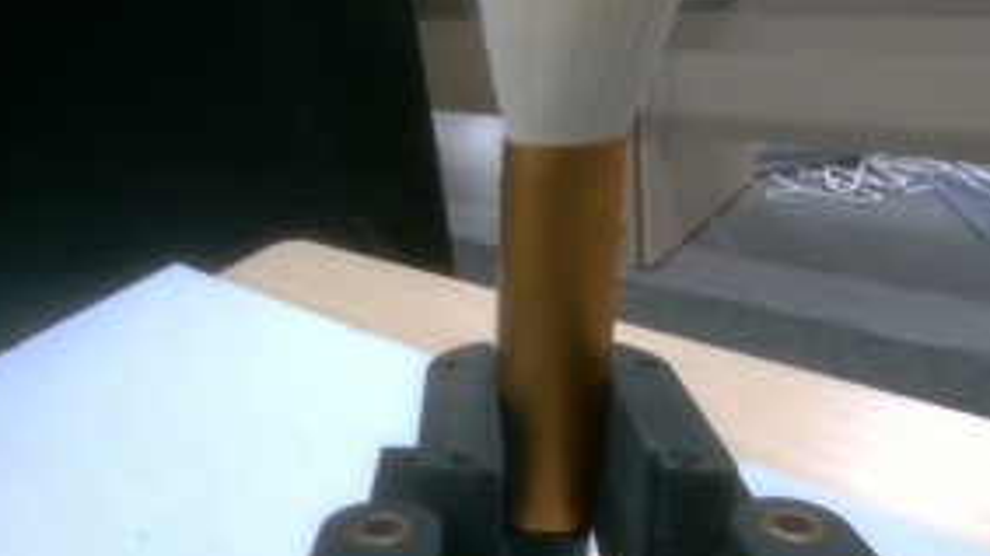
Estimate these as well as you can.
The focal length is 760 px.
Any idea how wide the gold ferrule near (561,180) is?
0.5 in
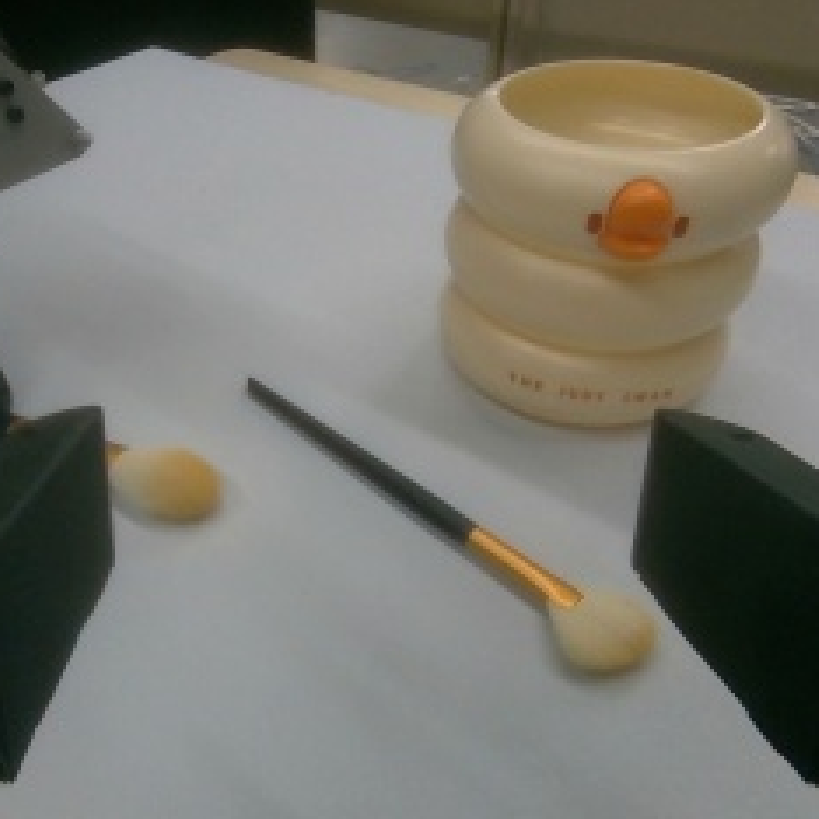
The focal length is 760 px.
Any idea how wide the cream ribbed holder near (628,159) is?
3.7 in
